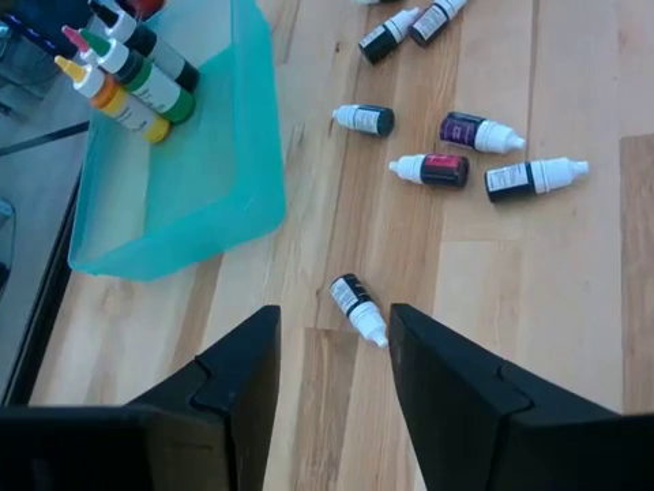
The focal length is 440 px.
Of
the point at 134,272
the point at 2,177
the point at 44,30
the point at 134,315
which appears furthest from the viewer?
the point at 2,177

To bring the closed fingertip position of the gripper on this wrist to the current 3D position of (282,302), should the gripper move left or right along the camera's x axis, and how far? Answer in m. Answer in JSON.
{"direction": "left", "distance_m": 0.034}

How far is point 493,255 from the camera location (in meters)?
0.250

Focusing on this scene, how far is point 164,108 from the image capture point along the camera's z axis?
0.429m

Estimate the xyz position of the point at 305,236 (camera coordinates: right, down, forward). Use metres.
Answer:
(-0.016, -0.006, 0.320)

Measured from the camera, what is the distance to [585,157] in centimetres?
24.3

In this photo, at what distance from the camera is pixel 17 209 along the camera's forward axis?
100.78 inches

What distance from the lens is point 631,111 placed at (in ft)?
0.787

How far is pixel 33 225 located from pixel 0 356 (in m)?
0.728

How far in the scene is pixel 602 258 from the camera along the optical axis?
223 millimetres

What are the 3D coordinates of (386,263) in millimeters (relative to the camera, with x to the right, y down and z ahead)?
(37, 12, 281)

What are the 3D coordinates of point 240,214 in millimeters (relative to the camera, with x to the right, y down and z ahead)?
(-61, -21, 305)

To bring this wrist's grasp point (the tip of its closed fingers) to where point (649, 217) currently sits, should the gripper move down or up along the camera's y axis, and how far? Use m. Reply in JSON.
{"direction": "up", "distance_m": 0.033}

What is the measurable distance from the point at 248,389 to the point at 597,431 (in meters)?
0.045

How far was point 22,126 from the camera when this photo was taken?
2924 millimetres

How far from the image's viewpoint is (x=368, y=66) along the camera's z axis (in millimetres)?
345

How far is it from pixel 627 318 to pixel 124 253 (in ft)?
1.034

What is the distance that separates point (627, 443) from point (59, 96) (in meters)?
3.387

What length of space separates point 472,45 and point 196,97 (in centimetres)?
27.8

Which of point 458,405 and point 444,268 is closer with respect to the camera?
point 458,405

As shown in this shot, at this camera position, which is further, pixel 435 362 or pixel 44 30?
pixel 44 30

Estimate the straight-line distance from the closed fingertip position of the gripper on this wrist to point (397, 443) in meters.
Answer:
0.161

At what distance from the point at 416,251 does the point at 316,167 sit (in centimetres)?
11.0

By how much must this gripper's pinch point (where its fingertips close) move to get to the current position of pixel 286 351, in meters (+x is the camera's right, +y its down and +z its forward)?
(-0.030, 0.051, 0.186)

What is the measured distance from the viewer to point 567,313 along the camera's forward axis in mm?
222

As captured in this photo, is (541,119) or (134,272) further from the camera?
(134,272)

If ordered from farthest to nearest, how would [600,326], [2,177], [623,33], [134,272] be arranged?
[2,177], [134,272], [623,33], [600,326]
